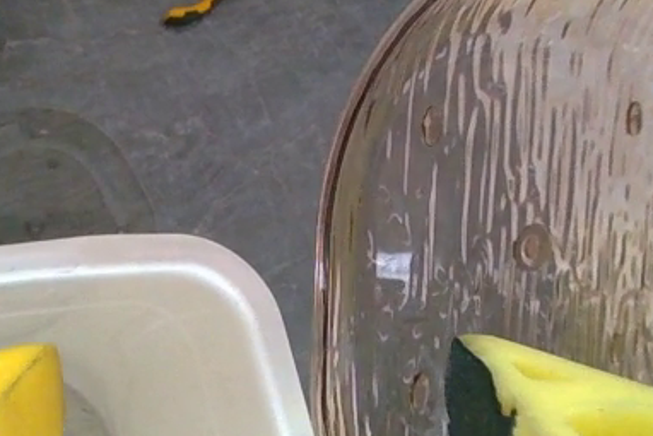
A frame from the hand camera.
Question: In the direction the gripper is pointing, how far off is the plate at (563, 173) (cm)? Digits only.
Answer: 8.8

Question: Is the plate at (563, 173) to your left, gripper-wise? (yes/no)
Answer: No

